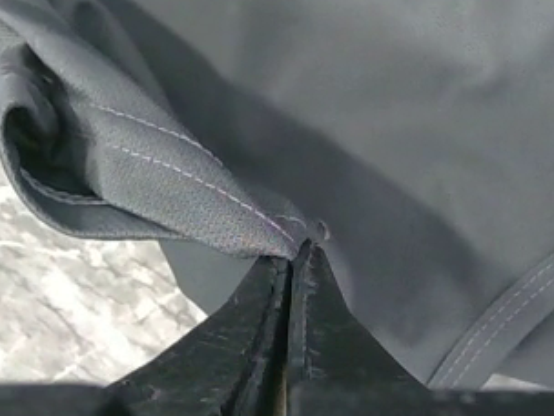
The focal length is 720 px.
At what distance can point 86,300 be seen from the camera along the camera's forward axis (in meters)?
0.297

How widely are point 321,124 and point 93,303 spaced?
12.4 cm

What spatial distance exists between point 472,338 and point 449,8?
4.10 inches

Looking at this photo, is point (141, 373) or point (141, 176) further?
point (141, 176)

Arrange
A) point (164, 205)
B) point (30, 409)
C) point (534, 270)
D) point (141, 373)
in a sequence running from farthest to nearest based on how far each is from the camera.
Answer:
point (534, 270) > point (164, 205) > point (141, 373) > point (30, 409)

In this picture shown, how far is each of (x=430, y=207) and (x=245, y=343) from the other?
0.149 m

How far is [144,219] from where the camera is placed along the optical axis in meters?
0.198

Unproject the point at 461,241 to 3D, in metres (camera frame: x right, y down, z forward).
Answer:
(0.060, 0.011, 0.229)

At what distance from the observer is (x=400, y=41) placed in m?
0.223

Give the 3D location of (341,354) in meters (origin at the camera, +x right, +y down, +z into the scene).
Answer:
(0.008, 0.018, 0.089)

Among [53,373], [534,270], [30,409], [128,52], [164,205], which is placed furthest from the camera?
[53,373]

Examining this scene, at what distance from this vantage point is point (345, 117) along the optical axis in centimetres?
23.7

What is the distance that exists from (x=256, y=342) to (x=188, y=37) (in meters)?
0.176

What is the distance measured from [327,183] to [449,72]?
0.183 feet

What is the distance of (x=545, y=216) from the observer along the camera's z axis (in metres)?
0.216

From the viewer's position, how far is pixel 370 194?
0.783 feet

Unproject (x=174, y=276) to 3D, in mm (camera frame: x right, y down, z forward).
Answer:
(-39, 26, 277)

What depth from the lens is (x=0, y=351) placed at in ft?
1.057

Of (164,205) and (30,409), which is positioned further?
(164,205)

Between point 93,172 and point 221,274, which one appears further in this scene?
point 221,274

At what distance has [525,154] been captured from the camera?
0.215 metres

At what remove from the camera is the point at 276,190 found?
9.88 inches

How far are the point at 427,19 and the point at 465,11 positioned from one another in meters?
0.012
